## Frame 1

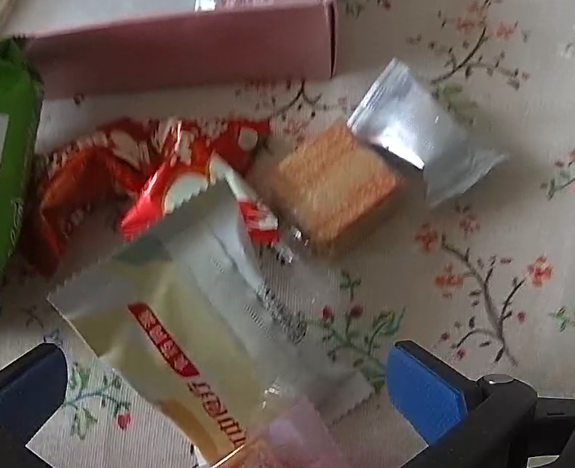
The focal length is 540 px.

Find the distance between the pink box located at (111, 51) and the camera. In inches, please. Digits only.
8.2
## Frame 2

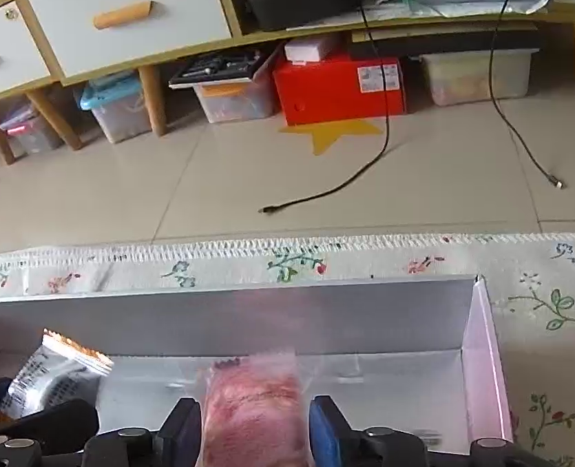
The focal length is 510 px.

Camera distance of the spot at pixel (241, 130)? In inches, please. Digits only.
38.9
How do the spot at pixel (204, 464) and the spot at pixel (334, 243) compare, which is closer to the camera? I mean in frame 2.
spot at pixel (204, 464)
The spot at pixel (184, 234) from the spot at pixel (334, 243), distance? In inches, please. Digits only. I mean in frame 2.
22.6
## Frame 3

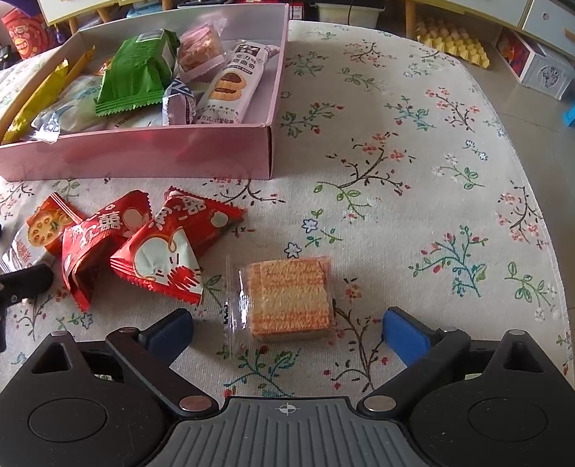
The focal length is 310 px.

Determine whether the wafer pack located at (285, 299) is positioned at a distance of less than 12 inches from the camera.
yes
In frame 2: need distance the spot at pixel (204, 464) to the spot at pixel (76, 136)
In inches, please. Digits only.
42.8
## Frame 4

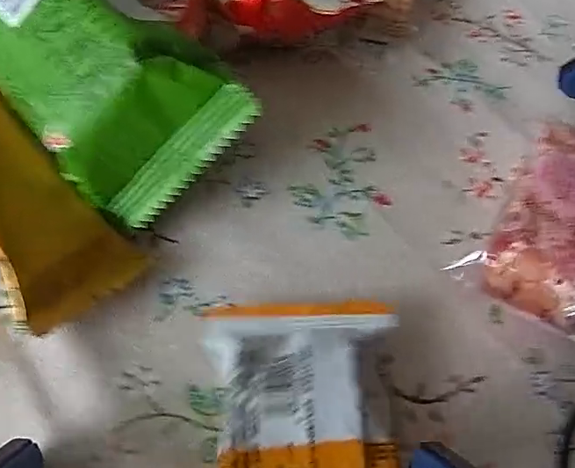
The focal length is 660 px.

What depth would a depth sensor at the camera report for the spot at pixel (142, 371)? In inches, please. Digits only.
6.5
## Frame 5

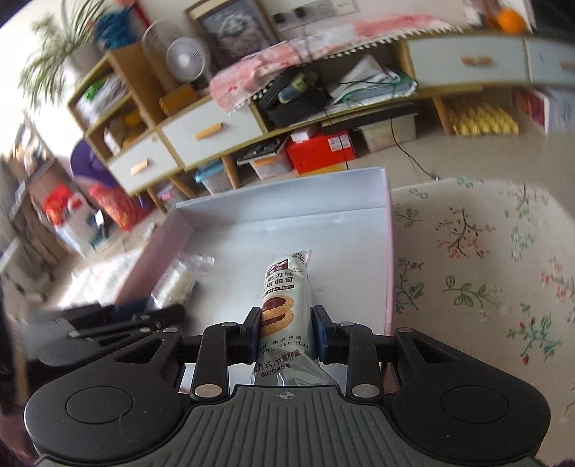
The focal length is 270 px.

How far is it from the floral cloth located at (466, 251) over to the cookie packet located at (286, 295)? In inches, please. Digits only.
5.7
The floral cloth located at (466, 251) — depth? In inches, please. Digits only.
6.7
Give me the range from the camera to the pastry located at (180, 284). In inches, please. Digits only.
9.3
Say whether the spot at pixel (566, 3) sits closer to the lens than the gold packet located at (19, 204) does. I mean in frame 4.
no
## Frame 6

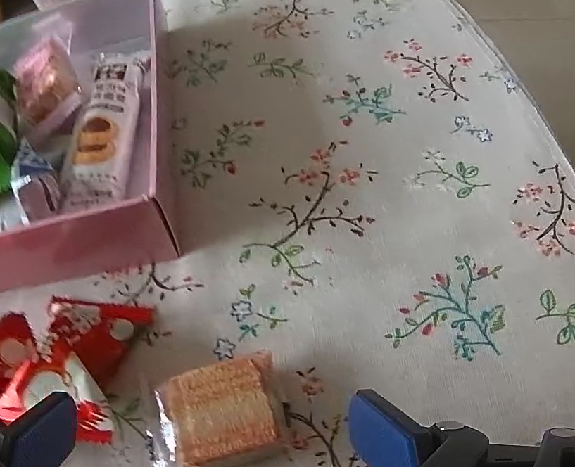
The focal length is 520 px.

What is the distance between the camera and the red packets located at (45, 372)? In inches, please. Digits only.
6.8
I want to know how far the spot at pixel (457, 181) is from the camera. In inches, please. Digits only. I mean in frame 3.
7.6
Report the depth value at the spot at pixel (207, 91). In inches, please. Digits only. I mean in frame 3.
8.1
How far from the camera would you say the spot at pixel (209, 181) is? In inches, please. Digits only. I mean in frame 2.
35.3
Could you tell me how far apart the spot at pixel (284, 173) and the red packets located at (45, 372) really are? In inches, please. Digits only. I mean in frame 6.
5.7
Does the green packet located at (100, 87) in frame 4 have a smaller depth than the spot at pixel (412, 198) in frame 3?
yes
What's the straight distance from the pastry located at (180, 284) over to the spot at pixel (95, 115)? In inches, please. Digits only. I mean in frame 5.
43.5
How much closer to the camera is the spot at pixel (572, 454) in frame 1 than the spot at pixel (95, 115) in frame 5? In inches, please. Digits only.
29.7
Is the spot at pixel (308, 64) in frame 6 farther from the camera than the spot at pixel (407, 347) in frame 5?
yes
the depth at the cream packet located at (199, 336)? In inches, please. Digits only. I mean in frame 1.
6.3
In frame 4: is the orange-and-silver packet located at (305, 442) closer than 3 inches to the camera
no
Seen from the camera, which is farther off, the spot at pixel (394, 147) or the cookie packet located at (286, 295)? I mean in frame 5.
spot at pixel (394, 147)
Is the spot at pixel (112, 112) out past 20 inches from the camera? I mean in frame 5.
yes
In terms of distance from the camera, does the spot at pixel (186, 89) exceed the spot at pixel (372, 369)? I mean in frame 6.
yes
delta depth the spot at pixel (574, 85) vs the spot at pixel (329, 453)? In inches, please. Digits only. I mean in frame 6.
21.8
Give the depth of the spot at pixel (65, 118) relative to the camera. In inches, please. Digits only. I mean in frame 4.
6.5
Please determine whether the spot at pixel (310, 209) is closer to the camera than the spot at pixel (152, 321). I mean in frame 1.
no
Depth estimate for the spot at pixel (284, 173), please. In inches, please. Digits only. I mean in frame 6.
10.1
